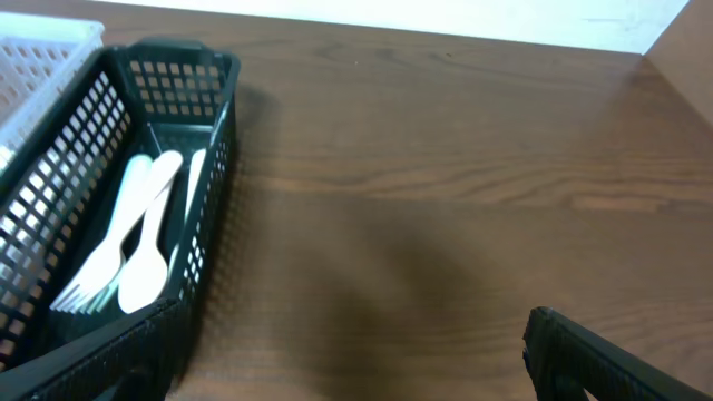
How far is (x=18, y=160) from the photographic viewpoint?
23.5 centimetres

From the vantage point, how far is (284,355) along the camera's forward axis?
0.259 metres

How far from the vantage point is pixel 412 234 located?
1.100 ft

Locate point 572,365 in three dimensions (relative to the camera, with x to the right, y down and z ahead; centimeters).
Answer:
(4.7, 3.6, 7.7)

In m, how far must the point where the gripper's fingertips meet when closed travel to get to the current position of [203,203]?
0.186

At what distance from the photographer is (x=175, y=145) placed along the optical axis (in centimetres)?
36.4

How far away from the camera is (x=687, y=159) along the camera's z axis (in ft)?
1.473

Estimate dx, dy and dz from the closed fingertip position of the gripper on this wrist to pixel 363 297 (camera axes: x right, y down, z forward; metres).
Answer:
(0.009, 0.045, 0.197)

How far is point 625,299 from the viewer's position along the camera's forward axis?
1.038 ft

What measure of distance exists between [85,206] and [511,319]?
36.2cm

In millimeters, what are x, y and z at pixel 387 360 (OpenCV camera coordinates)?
(25, 118, 264)

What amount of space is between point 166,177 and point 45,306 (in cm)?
12.9

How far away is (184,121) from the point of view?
0.379 metres

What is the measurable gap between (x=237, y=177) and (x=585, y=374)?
1.081 ft

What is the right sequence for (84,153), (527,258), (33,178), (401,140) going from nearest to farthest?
(33,178), (84,153), (527,258), (401,140)

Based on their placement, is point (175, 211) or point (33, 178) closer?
point (33, 178)

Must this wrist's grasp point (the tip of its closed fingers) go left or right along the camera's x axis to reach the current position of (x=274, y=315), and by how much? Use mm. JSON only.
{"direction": "left", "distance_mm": 60}

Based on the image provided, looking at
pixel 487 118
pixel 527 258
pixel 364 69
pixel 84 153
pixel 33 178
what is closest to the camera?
pixel 33 178

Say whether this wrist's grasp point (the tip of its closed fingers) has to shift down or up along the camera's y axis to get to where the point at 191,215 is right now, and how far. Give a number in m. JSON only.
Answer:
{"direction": "up", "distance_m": 0.024}

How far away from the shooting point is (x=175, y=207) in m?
0.314

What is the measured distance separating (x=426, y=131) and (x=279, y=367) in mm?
297

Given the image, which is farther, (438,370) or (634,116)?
(634,116)

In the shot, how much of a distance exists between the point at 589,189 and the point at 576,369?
391mm

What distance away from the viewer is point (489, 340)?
0.924ft

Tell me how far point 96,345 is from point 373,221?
279 mm

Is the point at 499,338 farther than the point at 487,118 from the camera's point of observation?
No

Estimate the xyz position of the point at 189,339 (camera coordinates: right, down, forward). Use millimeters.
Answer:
(-117, 101, 258)
